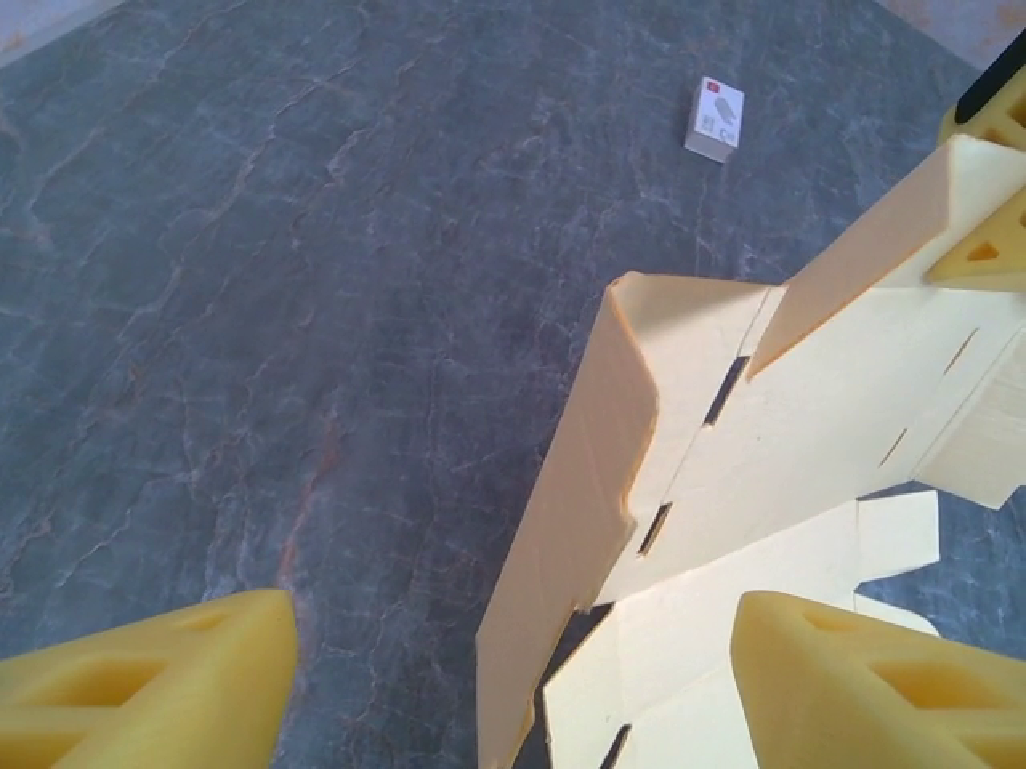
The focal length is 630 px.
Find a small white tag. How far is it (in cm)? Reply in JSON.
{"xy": [715, 117], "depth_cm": 40.5}
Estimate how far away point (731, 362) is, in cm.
14.1
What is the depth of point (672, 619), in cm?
19.9
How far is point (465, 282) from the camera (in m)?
0.327
